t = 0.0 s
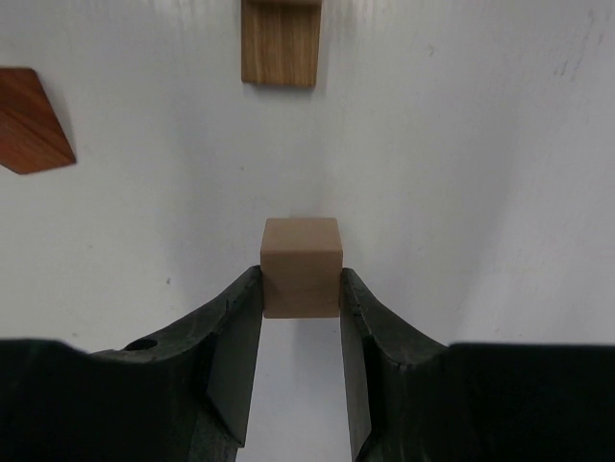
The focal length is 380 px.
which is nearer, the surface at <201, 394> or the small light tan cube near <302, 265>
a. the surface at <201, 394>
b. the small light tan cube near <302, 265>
a
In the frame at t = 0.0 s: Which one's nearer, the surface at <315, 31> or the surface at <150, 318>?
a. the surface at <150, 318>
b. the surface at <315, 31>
b
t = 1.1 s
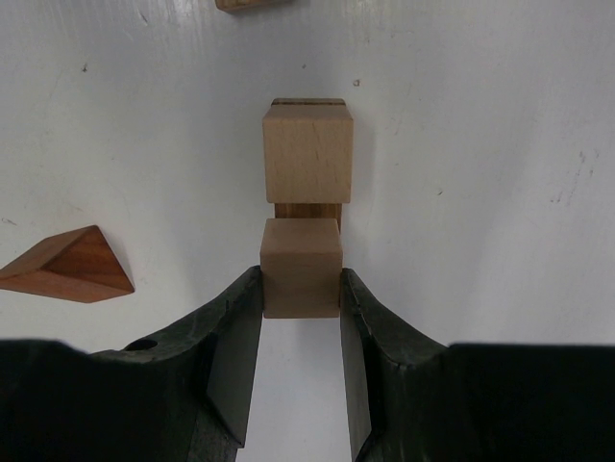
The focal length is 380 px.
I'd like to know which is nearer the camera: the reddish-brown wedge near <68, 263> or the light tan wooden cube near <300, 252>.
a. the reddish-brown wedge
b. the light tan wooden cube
b
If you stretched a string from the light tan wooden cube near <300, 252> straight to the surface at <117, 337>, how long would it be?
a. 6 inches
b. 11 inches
a
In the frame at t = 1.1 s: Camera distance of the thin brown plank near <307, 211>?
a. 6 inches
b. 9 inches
a
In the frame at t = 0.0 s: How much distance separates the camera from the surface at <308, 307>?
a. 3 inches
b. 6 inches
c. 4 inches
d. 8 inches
b
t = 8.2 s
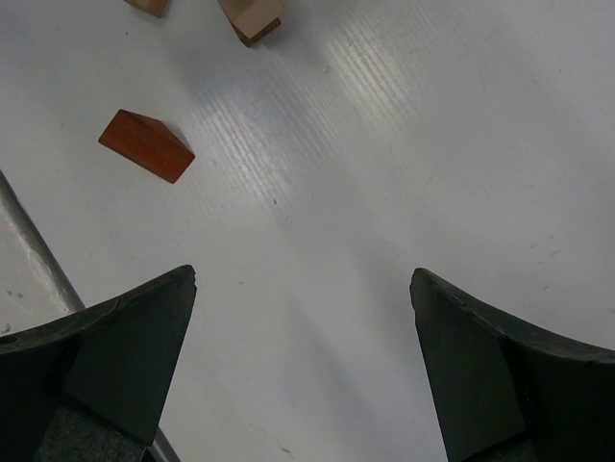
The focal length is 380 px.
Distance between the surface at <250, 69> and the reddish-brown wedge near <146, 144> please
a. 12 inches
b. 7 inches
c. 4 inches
c
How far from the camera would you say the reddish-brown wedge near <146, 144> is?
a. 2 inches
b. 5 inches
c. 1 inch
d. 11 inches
d
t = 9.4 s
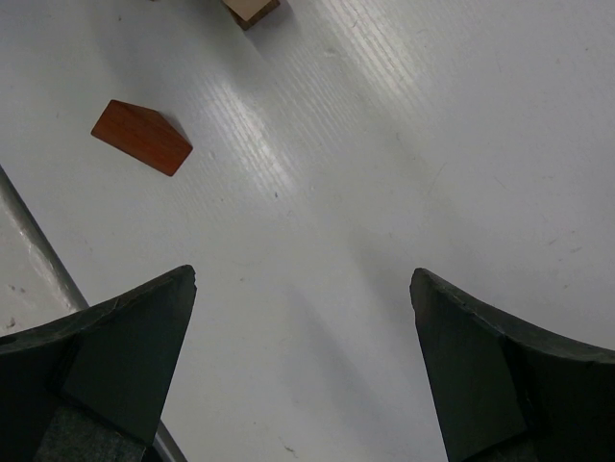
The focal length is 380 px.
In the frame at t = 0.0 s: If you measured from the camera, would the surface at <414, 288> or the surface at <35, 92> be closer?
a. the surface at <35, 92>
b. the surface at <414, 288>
a
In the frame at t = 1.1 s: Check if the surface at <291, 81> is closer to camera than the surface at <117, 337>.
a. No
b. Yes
b
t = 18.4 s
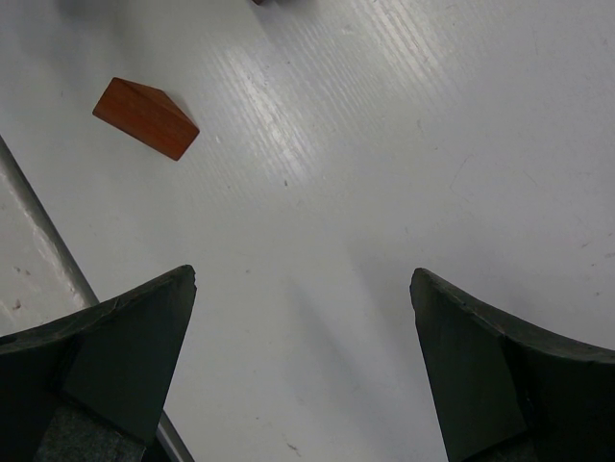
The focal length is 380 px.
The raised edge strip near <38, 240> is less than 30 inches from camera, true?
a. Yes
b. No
a
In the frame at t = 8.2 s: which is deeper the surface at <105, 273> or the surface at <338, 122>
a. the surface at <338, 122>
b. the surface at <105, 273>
b
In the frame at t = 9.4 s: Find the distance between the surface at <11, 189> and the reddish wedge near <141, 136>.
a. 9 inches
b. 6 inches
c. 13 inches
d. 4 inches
b
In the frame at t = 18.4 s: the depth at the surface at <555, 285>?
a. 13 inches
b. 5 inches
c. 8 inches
c
